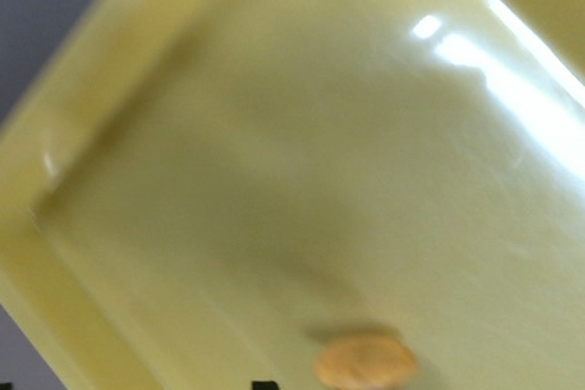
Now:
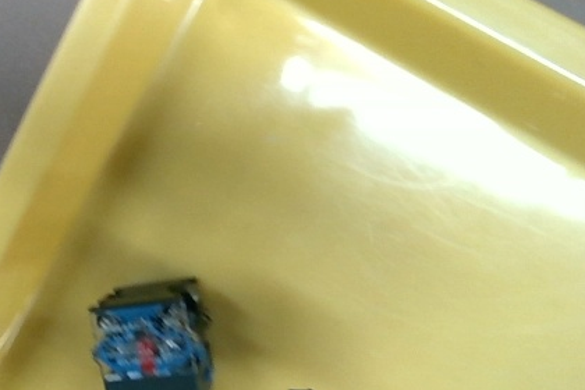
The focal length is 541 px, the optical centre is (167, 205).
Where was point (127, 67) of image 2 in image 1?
out of view
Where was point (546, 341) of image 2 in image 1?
[532, 265]
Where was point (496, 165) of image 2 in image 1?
[541, 93]
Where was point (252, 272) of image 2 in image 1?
[293, 140]
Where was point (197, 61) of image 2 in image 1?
out of view
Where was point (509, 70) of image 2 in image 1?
[579, 0]
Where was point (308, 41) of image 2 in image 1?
out of view
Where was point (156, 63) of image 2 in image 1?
out of view
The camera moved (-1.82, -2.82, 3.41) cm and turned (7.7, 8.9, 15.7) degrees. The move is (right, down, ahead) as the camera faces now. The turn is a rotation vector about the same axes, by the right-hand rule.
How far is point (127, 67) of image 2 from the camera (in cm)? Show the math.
In image 1: out of view, so can't triangulate
Depth by eye ≈ 17.5 cm
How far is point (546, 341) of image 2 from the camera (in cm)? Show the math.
In image 1: (532, 265)
Lens distortion: small
Corrected for the turn = (532, 265) rotated by (-7.7, -8.9, -15.7) degrees = (436, 247)
Parallax in x = 436 − 546 = -110 px
Pixels from centre = 436 − 167 = 269 px
Depth = (focal length × move right − pixels from centre × move ahead) ÷ parallax = (541 × (-1.82) − 269 × 3.41) ÷ (-110) = (-984.62 − 917.29) ÷ (-110) = -1901.91 ÷ (-110) = 17.3 cm
